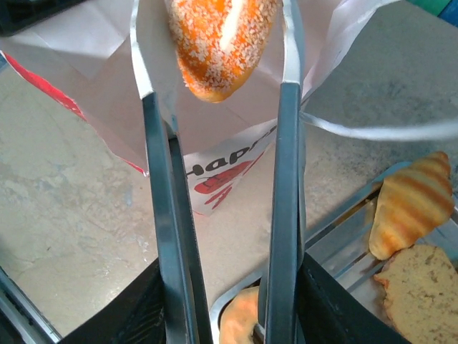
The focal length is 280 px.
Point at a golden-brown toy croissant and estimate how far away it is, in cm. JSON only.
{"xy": [416, 203], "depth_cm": 31.8}
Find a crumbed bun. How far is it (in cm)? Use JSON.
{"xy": [418, 279], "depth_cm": 32.0}
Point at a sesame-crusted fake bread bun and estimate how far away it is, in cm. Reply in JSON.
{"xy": [220, 36], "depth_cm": 12.7}
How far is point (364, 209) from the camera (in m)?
0.368
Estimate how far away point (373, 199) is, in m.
0.370
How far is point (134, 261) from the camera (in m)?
0.370
